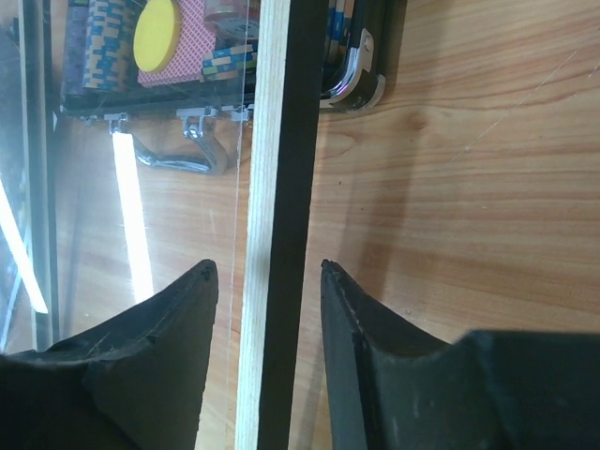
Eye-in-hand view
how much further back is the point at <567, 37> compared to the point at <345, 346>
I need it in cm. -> 5.9 centimetres
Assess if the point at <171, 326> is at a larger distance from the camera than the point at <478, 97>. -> nope
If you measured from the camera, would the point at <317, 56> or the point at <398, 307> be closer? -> the point at <317, 56>
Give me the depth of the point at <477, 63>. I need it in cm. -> 15.7 centimetres
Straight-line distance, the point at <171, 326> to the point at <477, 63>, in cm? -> 14.6 centimetres
